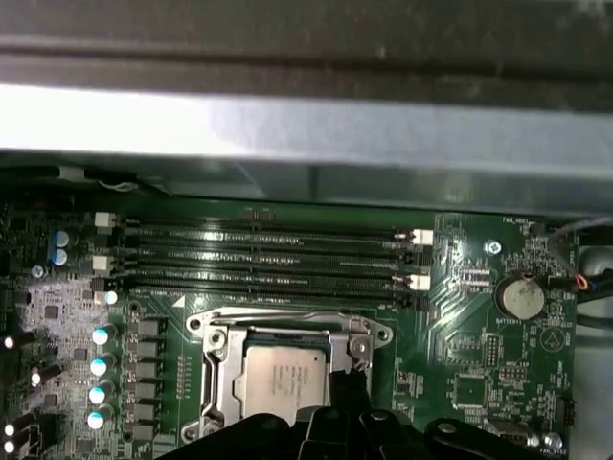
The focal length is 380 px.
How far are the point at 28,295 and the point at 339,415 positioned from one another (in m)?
0.175

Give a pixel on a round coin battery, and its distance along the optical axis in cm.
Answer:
[521,297], 18.2 cm

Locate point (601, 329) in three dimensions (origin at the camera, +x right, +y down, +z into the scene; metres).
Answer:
(0.160, 0.050, 0.202)

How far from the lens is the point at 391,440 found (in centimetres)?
9.3

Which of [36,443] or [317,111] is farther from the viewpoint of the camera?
[36,443]

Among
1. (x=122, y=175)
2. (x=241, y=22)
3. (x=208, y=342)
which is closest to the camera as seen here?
(x=241, y=22)

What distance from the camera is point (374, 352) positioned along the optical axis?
189mm

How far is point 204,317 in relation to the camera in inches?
7.45

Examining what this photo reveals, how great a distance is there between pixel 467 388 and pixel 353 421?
10.6cm

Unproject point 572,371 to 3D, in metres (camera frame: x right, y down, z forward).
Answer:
(0.134, 0.067, 0.187)

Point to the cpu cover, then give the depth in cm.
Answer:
[220, 368], 18.5 cm

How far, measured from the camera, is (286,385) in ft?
0.597

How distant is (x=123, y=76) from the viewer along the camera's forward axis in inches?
1.62

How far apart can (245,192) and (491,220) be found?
4.81 inches

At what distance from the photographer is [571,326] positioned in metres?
0.188

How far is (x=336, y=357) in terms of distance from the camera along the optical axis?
0.596 ft

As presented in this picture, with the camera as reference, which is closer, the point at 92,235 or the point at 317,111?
the point at 317,111

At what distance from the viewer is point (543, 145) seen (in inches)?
1.60

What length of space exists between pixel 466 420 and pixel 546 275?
8.2 centimetres
